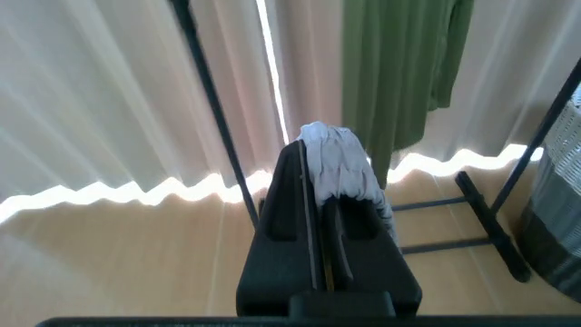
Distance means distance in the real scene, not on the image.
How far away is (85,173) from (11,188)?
330 mm

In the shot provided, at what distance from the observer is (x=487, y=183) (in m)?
1.03

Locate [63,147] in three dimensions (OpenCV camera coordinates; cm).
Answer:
(-74.5, -5.0, 95.6)

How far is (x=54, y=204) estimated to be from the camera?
1.23 metres

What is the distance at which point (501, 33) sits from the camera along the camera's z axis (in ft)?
2.37

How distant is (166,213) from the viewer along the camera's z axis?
1.12 meters

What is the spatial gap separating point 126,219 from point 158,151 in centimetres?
35.9

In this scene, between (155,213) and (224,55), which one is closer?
(224,55)

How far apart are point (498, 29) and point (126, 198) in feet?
4.43

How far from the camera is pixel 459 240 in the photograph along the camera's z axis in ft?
2.88

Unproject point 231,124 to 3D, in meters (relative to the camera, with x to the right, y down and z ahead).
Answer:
(-0.174, -0.116, 0.899)

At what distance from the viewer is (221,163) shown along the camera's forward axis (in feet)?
3.37

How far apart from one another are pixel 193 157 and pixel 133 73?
1.114 feet

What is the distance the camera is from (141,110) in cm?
85.8

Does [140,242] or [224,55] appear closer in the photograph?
[224,55]

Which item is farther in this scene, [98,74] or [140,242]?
[140,242]

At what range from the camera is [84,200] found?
3.881 ft

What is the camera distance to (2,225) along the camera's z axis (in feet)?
3.93

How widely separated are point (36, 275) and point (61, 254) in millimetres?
92

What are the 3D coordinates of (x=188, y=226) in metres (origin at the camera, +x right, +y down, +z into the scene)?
(-0.368, 0.234, 1.073)

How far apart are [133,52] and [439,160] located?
1.01 meters
